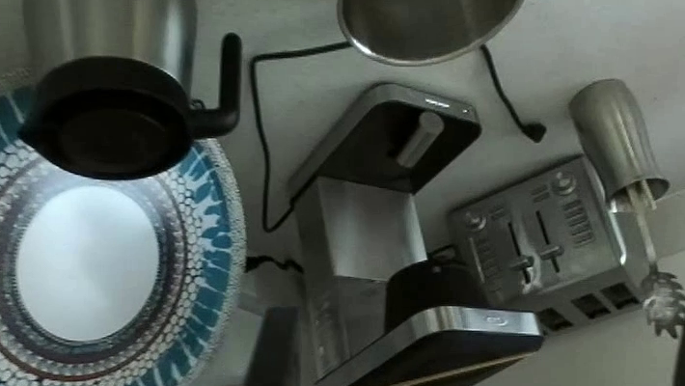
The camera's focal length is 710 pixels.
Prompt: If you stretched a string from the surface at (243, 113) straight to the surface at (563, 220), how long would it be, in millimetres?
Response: 493 mm

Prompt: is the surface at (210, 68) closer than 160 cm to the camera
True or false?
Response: true

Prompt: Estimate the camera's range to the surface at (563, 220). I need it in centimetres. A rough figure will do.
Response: 103 cm

